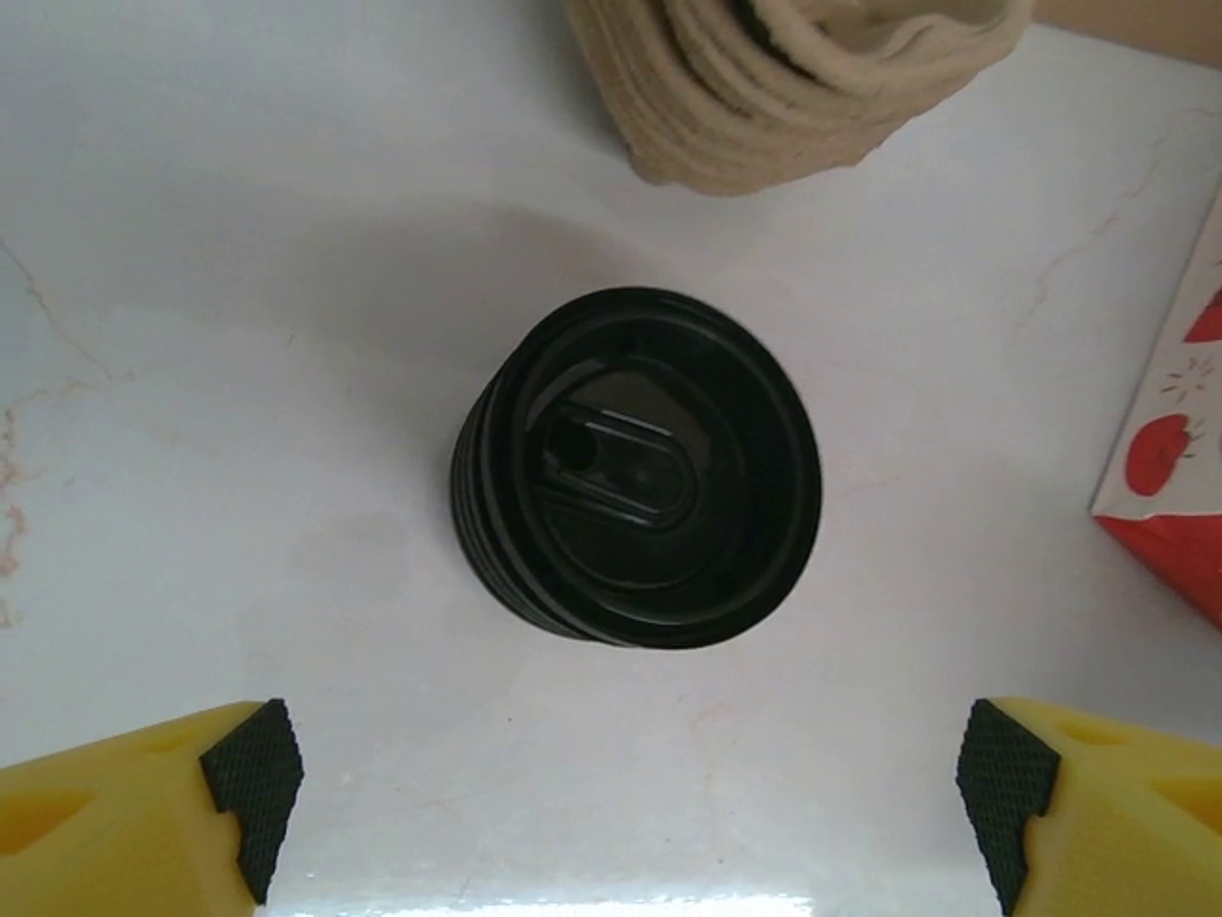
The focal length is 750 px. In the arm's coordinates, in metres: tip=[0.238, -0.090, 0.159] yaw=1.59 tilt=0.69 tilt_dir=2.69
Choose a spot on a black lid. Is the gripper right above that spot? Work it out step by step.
Black lid: at (638, 486)
Spot straight below the gripper: (458, 644)
Offset right in the picture ≈ 0.043 m
Offset up in the picture ≈ 0.044 m
Picture right, in the arm's axes = (cos(yaw), sin(yaw)) = (cos(1.59), sin(1.59)) = (-0.019, 1.000)
Picture up, in the arm's axes = (-sin(yaw), cos(yaw)) = (-1.000, -0.019)
Move = offset right × picture right + offset up × picture up = 0.043 × (-0.019, 1.000) + 0.044 × (-1.000, -0.019) = (-0.045, 0.042) m
Target = tip + move = (0.238, -0.090) + (-0.045, 0.042) = (0.193, -0.048) m
Distance to move = √((-0.045)² + 0.042²) = 0.062 m
Lined up (within 0.02 m)? 0.062 ≥ 0.02, so no
